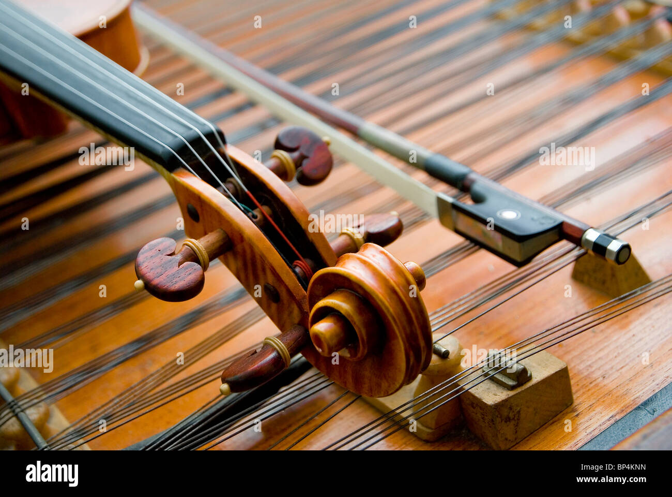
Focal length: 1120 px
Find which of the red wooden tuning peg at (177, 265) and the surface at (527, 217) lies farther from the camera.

the surface at (527, 217)

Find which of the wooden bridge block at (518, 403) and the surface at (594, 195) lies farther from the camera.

the surface at (594, 195)

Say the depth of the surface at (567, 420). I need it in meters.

0.459 m

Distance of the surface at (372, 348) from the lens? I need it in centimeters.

39.7 cm

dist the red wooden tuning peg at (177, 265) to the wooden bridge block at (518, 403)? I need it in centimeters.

14.6 cm

